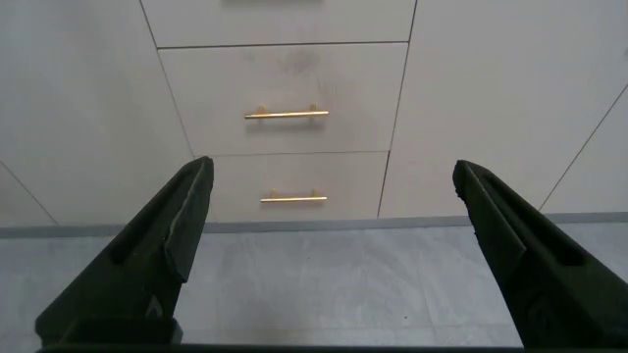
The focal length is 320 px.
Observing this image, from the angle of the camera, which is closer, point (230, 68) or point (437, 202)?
point (230, 68)

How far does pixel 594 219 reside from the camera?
88.0 centimetres

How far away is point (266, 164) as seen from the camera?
0.683 m

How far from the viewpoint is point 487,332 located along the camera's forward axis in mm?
709

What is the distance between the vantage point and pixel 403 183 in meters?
0.740

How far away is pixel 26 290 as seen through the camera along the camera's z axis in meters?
0.795

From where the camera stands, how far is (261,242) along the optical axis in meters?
0.857

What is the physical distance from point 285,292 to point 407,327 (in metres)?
0.291

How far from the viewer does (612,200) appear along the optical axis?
810 mm

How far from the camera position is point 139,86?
1.787 feet

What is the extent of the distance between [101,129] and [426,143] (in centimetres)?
63.5

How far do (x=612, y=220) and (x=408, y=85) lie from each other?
78.6 cm

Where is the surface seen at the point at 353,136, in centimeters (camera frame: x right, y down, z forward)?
(8.1, -7.7, 64.1)

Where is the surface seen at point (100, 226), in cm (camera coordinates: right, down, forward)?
(-57.7, 13.8, 87.0)

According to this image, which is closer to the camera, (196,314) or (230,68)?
(230,68)

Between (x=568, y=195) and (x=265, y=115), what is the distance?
770 millimetres

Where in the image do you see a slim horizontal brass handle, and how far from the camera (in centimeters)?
(286, 115), 58.6 centimeters
